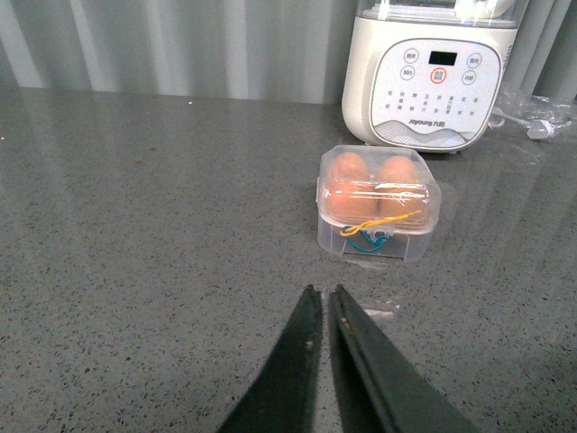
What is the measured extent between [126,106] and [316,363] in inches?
27.70

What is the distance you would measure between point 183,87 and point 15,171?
393 mm

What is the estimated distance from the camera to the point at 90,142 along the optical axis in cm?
50.2

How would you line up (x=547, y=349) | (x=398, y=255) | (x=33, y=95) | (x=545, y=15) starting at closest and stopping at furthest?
(x=547, y=349), (x=398, y=255), (x=545, y=15), (x=33, y=95)

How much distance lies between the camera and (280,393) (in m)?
0.062

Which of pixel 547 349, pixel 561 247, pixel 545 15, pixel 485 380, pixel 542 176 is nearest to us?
pixel 485 380

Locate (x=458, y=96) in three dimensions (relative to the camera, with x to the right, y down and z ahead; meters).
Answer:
(0.209, -0.153, 0.439)

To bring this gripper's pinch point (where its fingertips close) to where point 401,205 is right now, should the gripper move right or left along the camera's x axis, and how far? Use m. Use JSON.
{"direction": "right", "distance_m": 0.079}

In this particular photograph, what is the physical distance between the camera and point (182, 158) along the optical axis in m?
0.468

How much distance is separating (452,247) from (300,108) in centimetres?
45.7

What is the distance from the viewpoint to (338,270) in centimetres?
28.9

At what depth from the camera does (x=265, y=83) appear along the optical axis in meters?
0.716

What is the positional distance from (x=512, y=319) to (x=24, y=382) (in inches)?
12.27

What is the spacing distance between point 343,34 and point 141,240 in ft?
1.809

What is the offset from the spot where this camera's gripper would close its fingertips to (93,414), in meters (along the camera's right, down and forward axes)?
(-0.110, 0.079, 0.084)

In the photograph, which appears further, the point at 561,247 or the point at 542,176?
the point at 542,176

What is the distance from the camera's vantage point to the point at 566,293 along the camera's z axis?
279 millimetres

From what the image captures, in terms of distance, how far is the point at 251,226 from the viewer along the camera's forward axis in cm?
33.7

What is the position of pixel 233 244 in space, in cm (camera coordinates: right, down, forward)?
(-4.7, 2.0, 31.1)

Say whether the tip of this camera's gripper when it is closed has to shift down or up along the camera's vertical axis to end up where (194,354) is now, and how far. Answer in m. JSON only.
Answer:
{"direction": "down", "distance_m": 0.059}

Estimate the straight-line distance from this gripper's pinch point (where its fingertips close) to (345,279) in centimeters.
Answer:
18.5

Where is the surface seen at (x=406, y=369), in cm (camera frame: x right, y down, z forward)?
(2.3, 2.8, 6.9)

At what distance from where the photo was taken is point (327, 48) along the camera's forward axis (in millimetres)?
675

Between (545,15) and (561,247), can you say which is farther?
(545,15)

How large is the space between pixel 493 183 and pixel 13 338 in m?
0.500

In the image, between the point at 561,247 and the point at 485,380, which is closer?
the point at 485,380

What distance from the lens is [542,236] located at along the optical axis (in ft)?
1.145
